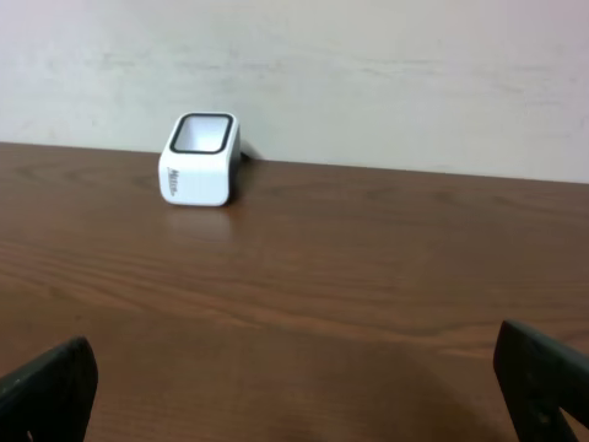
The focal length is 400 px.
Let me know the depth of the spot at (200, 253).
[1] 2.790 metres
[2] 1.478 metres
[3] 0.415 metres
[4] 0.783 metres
[3]
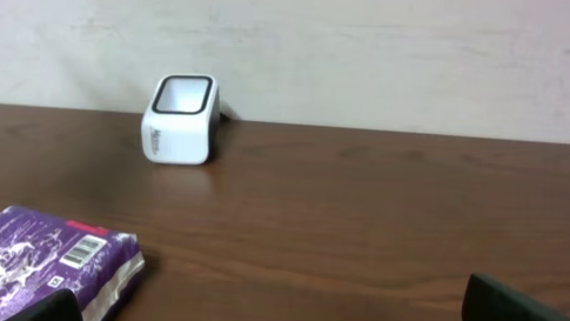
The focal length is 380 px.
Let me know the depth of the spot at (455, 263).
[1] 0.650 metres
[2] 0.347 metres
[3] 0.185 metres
[2]
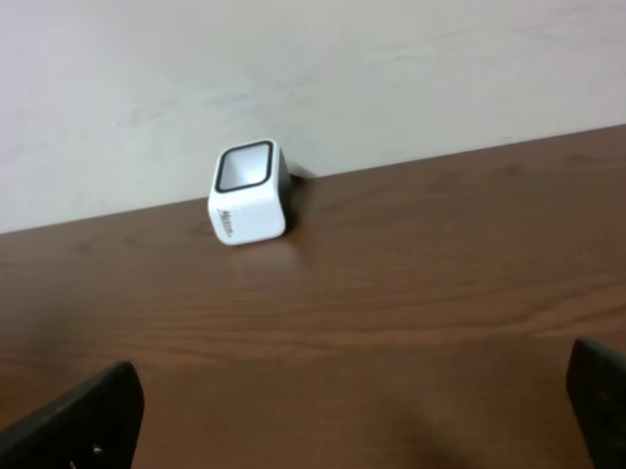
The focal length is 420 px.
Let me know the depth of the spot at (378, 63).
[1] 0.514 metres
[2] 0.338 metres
[1]
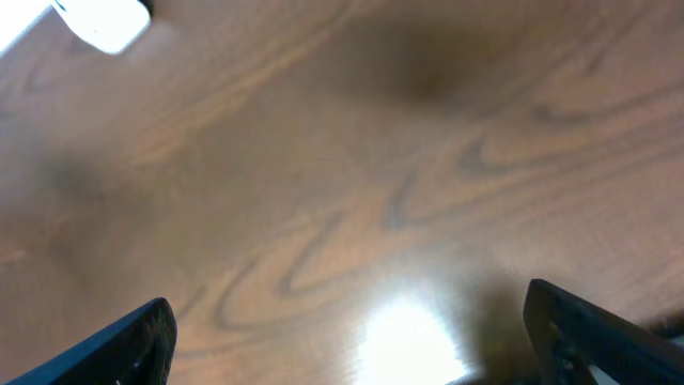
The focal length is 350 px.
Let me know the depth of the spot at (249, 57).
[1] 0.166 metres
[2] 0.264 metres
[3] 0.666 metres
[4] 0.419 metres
[4]
